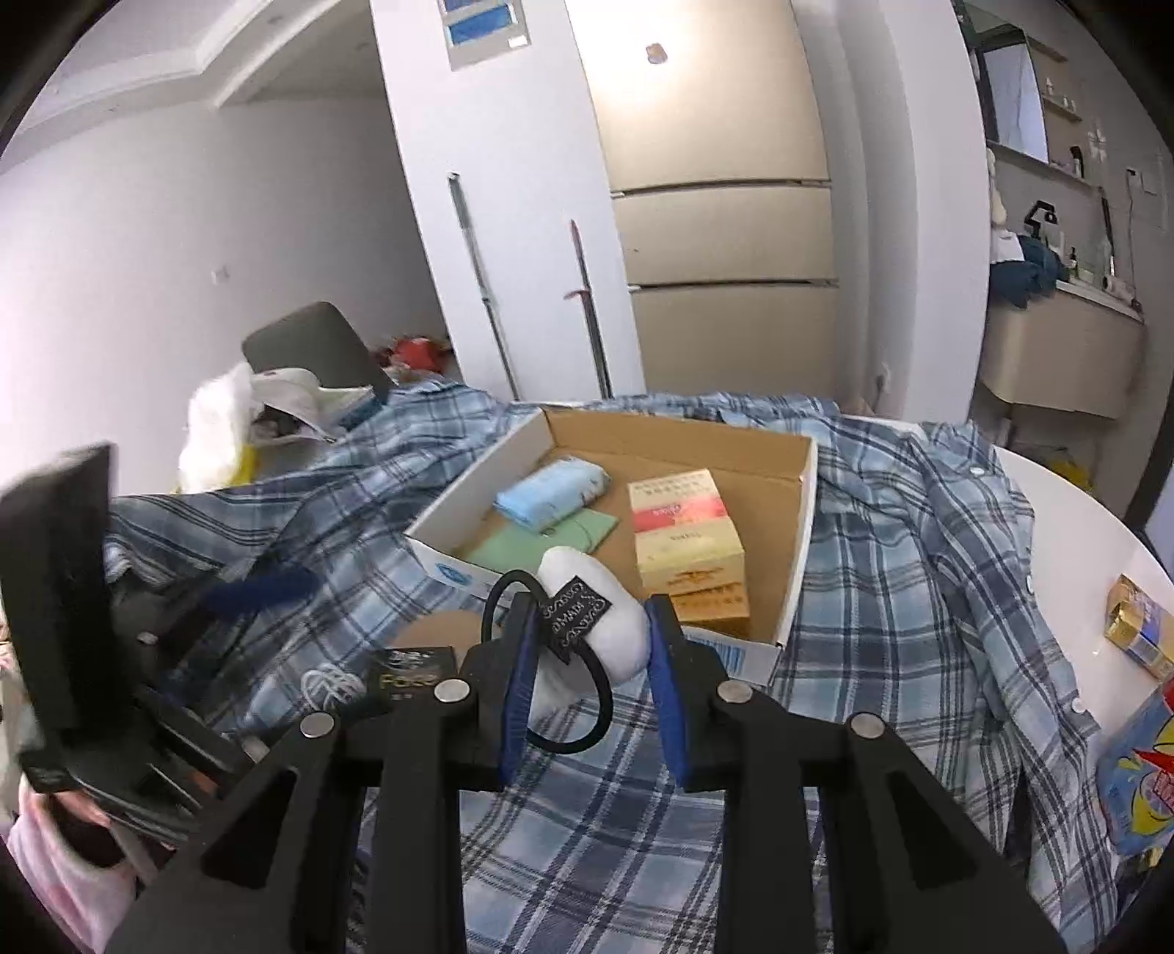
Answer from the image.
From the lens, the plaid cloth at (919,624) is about 0.20 m away.
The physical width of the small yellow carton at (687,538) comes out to 0.06 m.
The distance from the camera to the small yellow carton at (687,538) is 0.24 m.
